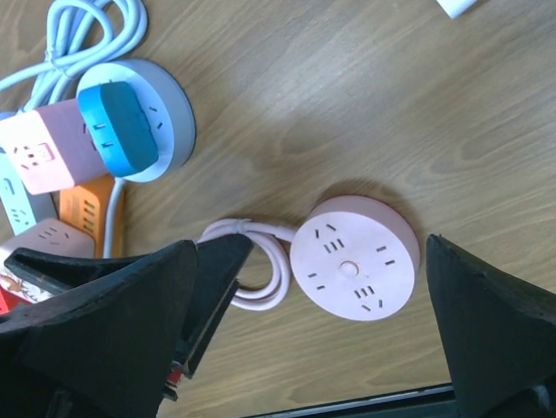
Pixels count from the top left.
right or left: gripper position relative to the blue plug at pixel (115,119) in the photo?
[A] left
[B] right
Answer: B
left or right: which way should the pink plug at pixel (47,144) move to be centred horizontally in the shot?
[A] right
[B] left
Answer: A
